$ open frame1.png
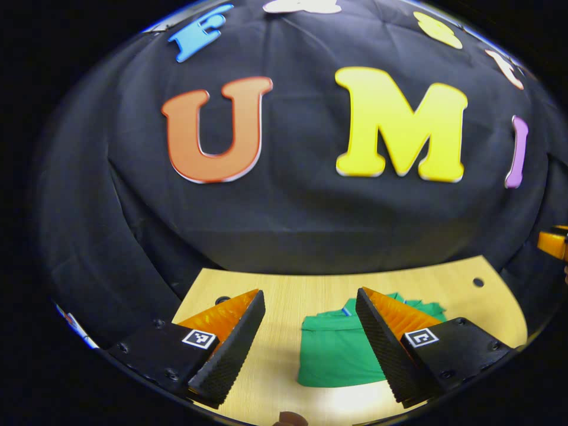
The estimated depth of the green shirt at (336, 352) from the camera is 284 mm.
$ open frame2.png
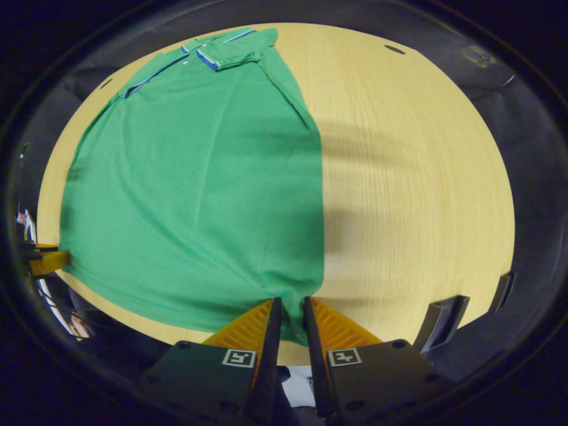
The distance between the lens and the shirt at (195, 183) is 147 mm.
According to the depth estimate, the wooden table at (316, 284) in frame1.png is 464 mm from the camera.
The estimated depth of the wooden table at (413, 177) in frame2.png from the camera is 147 mm.
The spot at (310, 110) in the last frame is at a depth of 160 mm.
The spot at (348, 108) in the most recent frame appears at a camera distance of 160 mm.
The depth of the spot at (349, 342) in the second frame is 74 mm.
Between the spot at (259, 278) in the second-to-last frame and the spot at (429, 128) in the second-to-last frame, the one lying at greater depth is the spot at (259, 278) in the second-to-last frame.
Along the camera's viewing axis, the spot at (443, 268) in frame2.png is 132 mm out.
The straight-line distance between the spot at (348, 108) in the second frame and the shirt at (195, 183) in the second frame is 169 mm.
